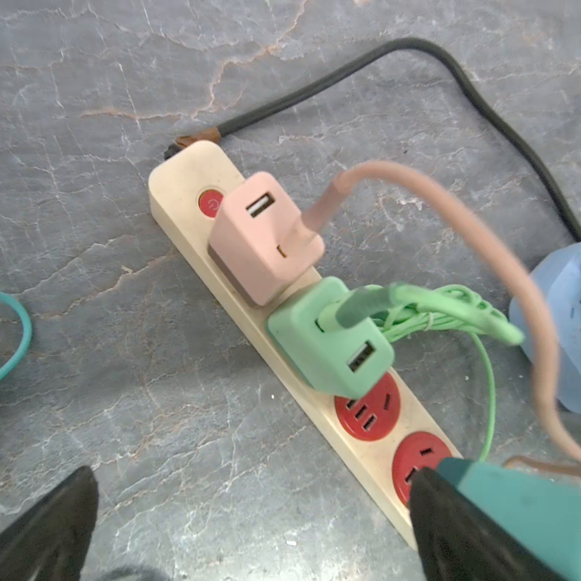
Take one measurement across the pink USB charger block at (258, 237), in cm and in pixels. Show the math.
True span ≈ 3.8 cm
Endpoints: (226, 196), (293, 280)
Apparent span = sqrt((293 - 226)^2 + (280 - 196)^2) = 107 px
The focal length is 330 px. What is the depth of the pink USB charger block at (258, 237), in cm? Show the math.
Distance = focal length * true span / apparent span = 330 * 3.8 / 107 = 11.7 cm
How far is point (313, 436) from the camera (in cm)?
18.9
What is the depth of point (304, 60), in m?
0.239
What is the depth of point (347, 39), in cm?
25.2
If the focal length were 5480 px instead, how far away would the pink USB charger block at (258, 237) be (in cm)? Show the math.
Distance = focal length * true span / apparent span = 5480 * 3.8 / 107 = 194.6 cm
